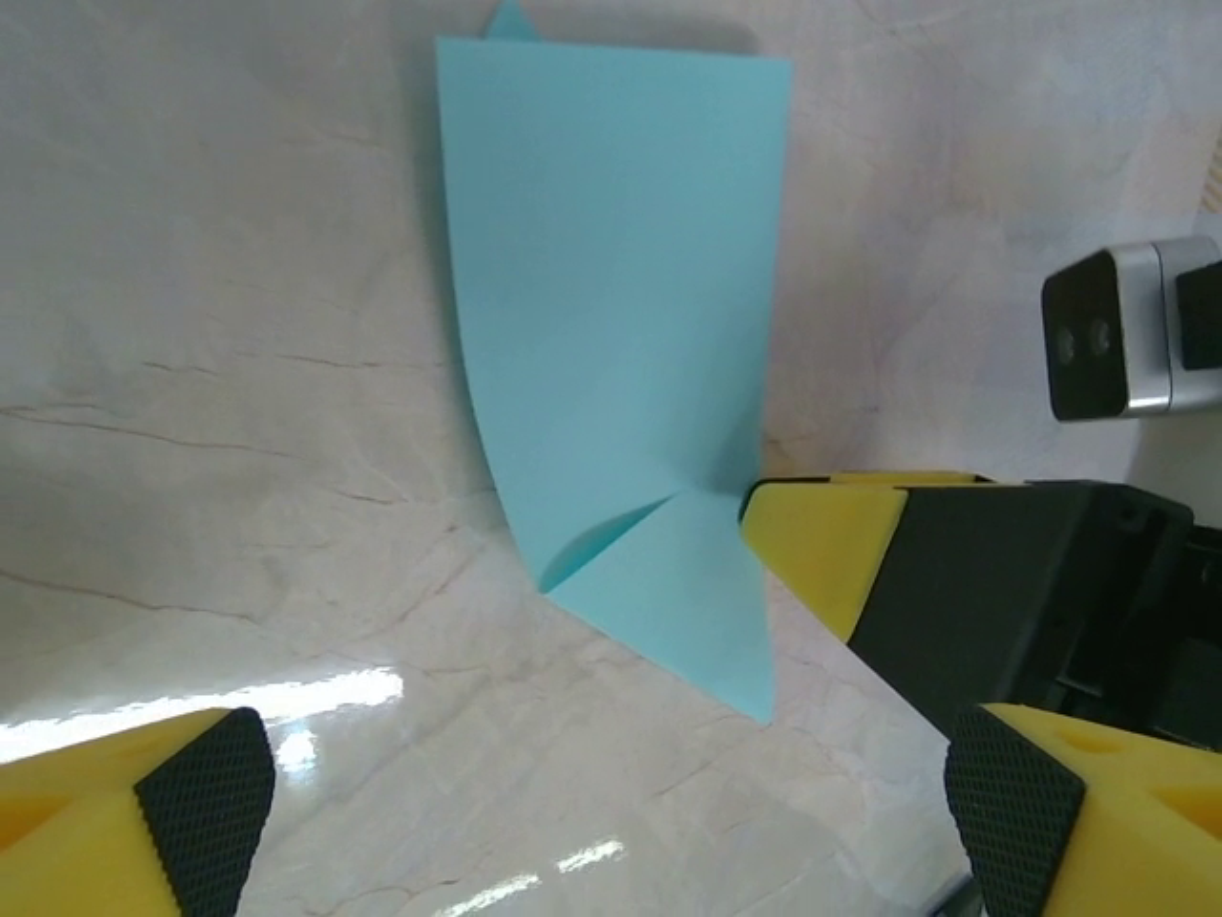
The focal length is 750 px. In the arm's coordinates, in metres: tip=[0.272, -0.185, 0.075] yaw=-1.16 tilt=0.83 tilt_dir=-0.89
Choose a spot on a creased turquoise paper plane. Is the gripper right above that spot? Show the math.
Creased turquoise paper plane: pixel (613, 172)
Spot straight below the gripper: (361, 601)
Offset right in the picture ≈ 0.061 m
Offset up in the picture ≈ 0.076 m
Picture right, in the arm's axes = (cos(yaw), sin(yaw)) = (cos(-1.16), sin(-1.16)) = (0.399, -0.917)
Picture up, in the arm's axes = (-sin(yaw), cos(yaw)) = (0.917, 0.399)
Move = offset right * picture right + offset up * picture up = 0.061 * (0.399, -0.917) + 0.076 * (0.917, 0.399) = (0.094, -0.026) m
Target = tip + move = (0.272, -0.185) + (0.094, -0.026) = (0.366, -0.211) m
Length of the move = sqrt(0.094^2 + (-0.026)^2) = 0.098 m
Lined up (within 0.02 m)? 0.098 >= 0.02, so no
